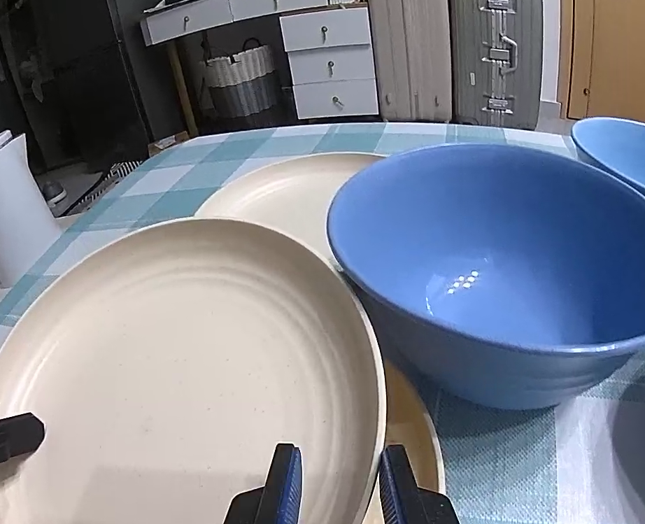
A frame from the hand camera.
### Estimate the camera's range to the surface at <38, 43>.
Approximately 1885 mm.

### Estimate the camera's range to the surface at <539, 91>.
Approximately 1623 mm.

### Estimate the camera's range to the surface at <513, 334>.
Approximately 236 mm.

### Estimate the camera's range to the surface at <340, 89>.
Approximately 1888 mm.

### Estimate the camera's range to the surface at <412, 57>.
Approximately 1702 mm.

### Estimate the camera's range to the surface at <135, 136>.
Approximately 2162 mm.

